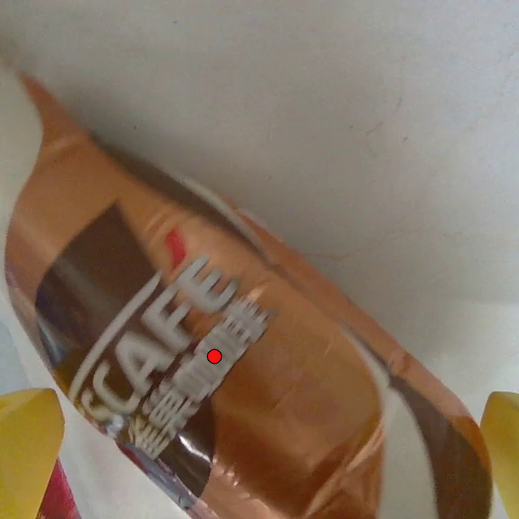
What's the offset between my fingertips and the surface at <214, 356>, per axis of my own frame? Left: 1.0 centimetres, up: 2.4 centimetres and back: 1.0 centimetres.
